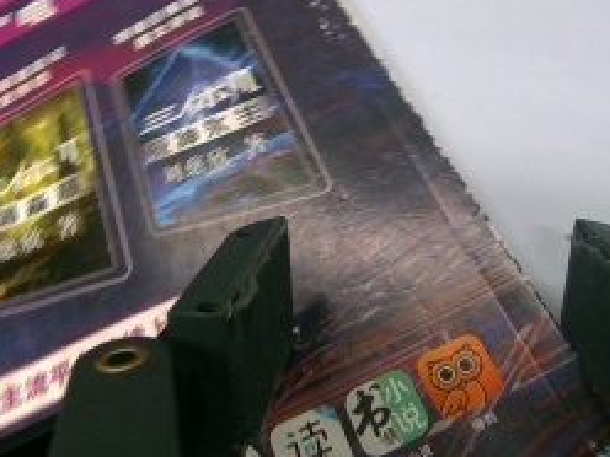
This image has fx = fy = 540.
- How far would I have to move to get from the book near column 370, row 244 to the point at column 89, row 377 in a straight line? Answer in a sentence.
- The direct distance between the book near column 370, row 244 and the point at column 89, row 377 works out to 5.2 cm.
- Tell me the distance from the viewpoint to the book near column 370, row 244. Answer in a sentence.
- The estimated depth of the book near column 370, row 244 from the camera is 9.7 cm.
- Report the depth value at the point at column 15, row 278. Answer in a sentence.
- The point at column 15, row 278 lies at roughly 12.4 cm from the camera.
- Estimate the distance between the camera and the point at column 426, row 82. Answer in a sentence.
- The z-distance from the camera to the point at column 426, row 82 is 14.0 cm.
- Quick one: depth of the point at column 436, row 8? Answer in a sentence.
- The point at column 436, row 8 lies at roughly 15.3 cm from the camera.
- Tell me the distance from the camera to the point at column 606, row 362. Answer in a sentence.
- In camera coordinates, the point at column 606, row 362 has a depth of 7.3 cm.
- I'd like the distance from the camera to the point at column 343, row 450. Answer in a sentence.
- The camera is separated from the point at column 343, row 450 by 8.2 cm.
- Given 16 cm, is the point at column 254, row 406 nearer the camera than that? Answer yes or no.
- Yes
